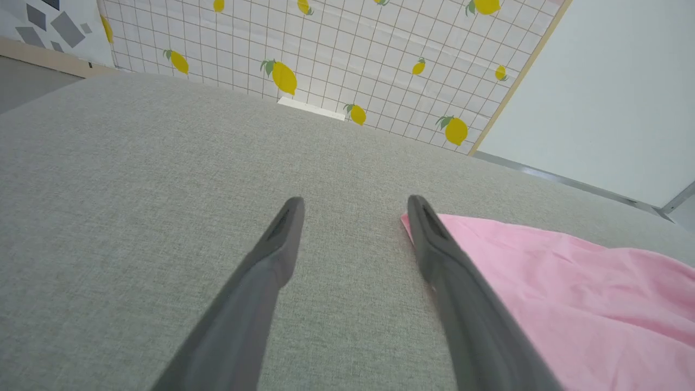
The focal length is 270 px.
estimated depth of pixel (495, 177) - 36 cm
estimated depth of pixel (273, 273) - 8 cm
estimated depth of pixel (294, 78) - 82 cm
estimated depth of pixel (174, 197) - 20 cm
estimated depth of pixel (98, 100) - 28 cm
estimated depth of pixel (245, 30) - 75 cm
